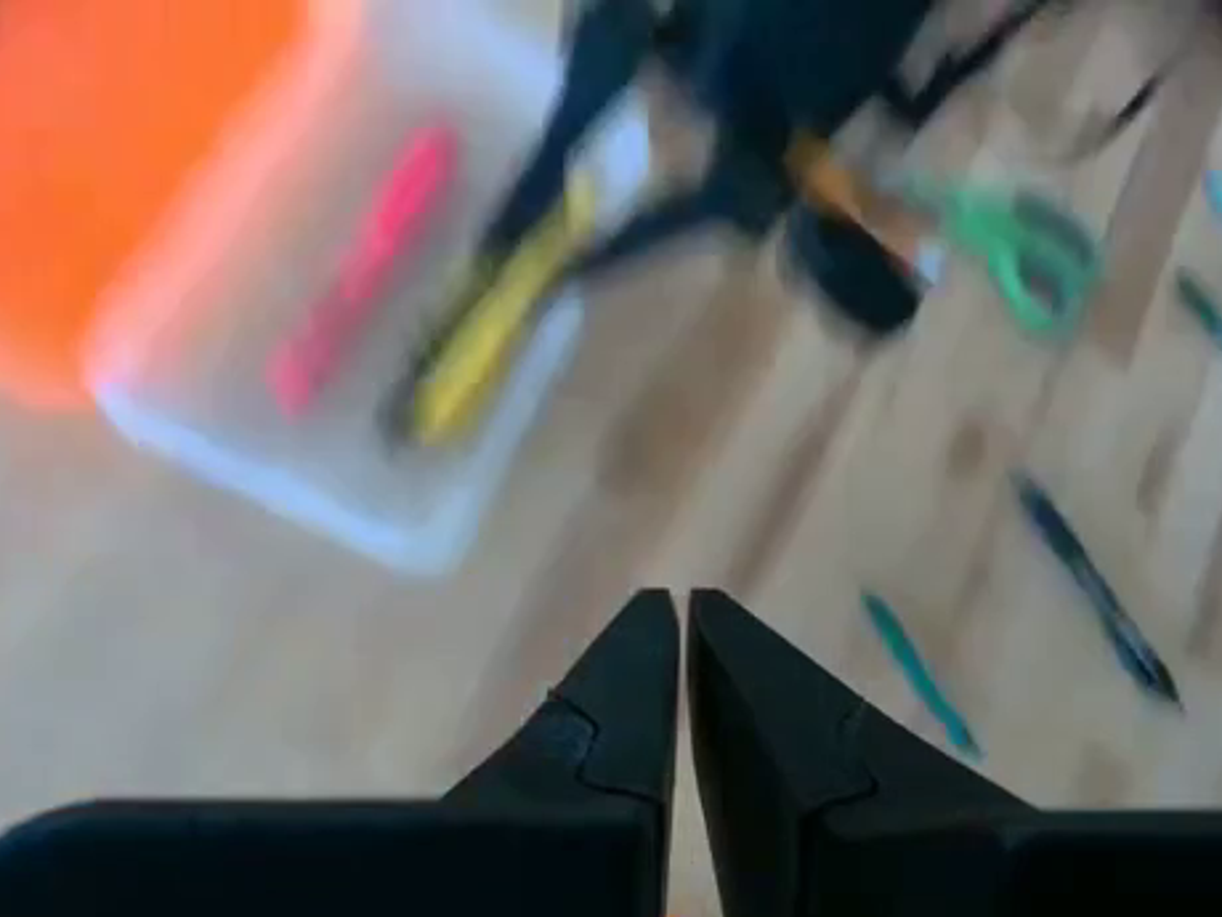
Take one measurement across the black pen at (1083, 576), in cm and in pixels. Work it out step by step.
Actual size ≈ 14.0 cm
Opposite edges: (1013, 474), (1168, 700)
Apparent size = √((1168 − 1013)² + (700 − 474)²) = 274 px
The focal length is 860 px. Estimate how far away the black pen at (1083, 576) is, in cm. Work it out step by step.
Distance from the camera = focal length × actual size / apparent size = 860 × 14.0 / 274 = 43.9 cm
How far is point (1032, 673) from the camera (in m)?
0.415
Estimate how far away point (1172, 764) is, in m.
0.428
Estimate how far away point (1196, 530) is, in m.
0.468
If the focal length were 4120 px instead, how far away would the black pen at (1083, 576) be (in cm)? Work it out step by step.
Distance from the camera = focal length × actual size / apparent size = 4120 × 14.0 / 274 = 210.5 cm
